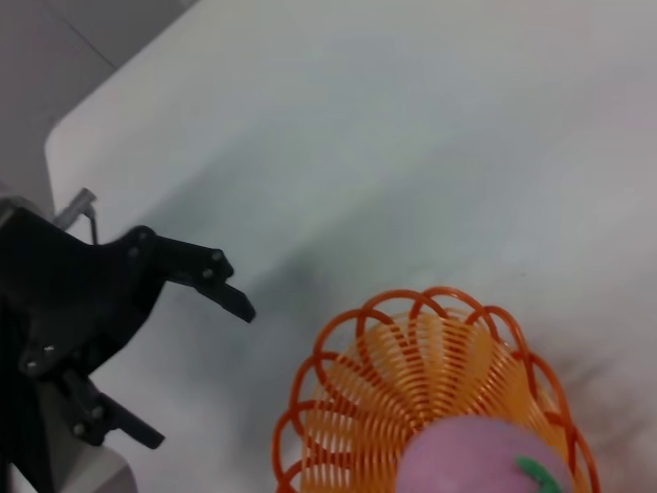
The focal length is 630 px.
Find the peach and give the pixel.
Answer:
(469,462)

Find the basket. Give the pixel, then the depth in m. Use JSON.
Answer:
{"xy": [402, 372], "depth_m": 0.293}

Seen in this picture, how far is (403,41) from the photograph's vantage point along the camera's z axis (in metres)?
0.454

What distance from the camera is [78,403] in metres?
0.272

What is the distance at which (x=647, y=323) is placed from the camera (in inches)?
10.46

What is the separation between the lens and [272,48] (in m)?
0.541

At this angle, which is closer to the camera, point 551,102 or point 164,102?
point 551,102

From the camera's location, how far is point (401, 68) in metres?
0.438

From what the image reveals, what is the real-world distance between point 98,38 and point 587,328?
1.021 metres

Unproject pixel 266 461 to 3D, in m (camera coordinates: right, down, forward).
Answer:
(-0.032, 0.110, 0.326)

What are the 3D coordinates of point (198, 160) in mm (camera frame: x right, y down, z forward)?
(-104, -68, 506)

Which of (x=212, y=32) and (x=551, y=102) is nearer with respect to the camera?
(x=551, y=102)

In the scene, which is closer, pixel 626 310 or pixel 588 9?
pixel 626 310

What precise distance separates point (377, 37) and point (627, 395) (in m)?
0.317

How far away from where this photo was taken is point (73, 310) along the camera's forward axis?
0.289 meters

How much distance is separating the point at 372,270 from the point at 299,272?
0.051m

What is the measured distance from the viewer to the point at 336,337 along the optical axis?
13.47 inches

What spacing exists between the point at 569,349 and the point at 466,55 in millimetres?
216

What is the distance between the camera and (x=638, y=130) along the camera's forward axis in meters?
0.317
